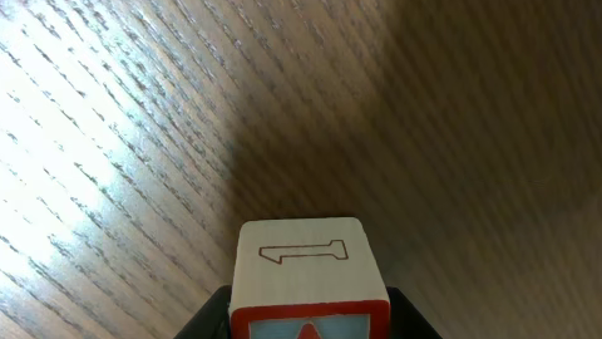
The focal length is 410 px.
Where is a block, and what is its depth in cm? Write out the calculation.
Position in the image: (310, 301)
Opposite edges: (231, 303), (388, 303)
Size in pixels = 388 − 231 = 157 px
Physical size ≈ 2.9 cm
Distance from the camera = focal length × physical size ÷ size in pixels = 410 × 2.9 ÷ 157 = 7.6 cm
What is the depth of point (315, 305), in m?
0.074
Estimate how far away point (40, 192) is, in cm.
9.0
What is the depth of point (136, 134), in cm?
8.8
